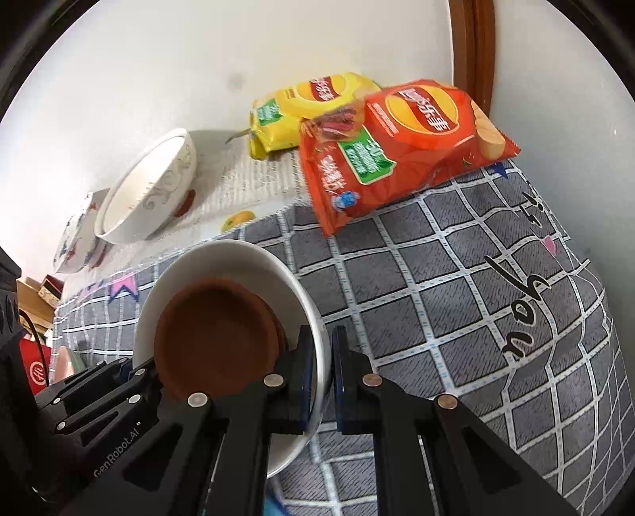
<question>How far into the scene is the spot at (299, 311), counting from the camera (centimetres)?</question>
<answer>12 cm.</answer>
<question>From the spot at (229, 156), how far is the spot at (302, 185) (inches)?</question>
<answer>6 in.</answer>
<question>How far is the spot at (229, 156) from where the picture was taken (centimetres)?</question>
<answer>31 cm.</answer>
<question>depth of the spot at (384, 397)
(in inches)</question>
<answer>3 in.</answer>
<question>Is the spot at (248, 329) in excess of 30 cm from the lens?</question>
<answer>Nope.</answer>
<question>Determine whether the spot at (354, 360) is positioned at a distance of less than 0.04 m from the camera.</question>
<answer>Nope.</answer>
